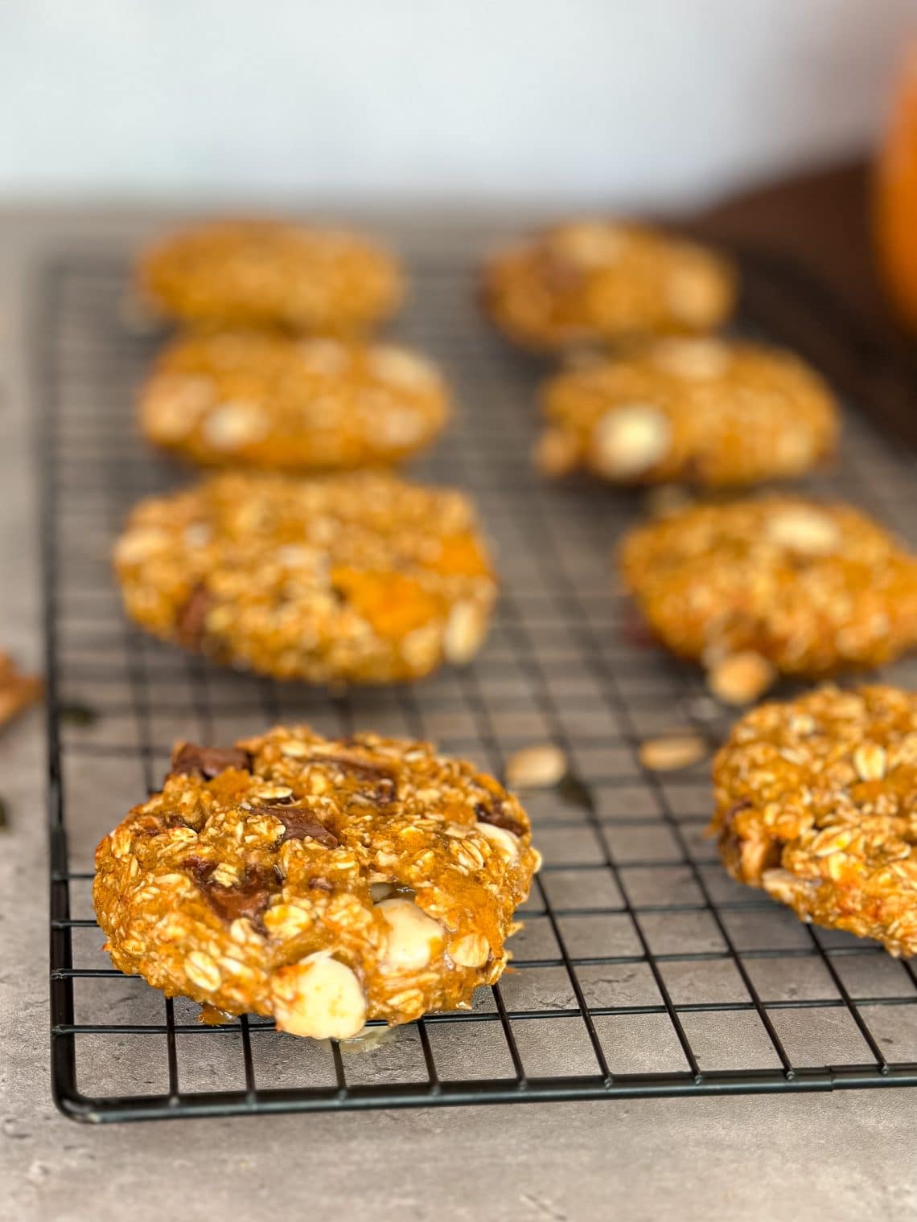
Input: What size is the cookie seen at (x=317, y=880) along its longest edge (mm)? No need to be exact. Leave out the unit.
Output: 77
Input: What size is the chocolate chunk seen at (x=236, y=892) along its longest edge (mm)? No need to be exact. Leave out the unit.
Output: 16
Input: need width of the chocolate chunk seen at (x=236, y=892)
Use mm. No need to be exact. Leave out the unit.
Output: 10
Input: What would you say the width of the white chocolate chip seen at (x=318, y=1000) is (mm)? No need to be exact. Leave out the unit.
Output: 16
